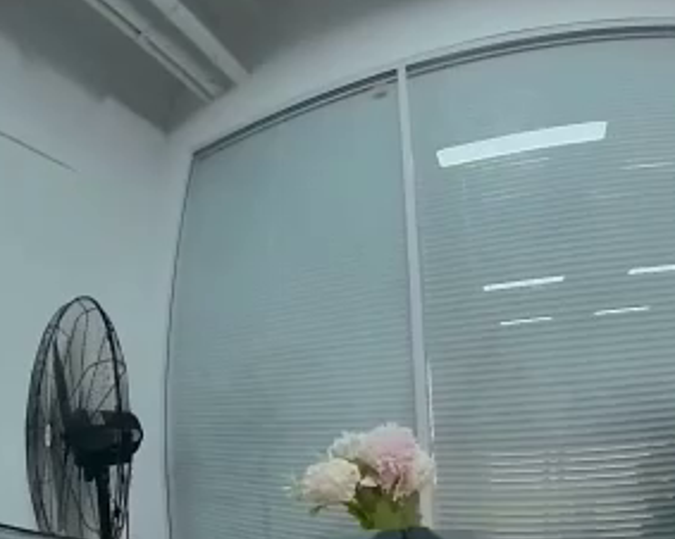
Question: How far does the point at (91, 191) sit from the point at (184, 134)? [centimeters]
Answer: 60.6 centimeters

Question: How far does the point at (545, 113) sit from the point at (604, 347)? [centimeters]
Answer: 78.0 centimeters

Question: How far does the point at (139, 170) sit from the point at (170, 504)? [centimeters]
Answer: 162.1 centimeters

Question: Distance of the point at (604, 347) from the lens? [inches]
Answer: 29.1 inches

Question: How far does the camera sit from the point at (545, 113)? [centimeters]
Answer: 105.1 centimeters

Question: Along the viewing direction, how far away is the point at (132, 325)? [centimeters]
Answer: 155.8 centimeters

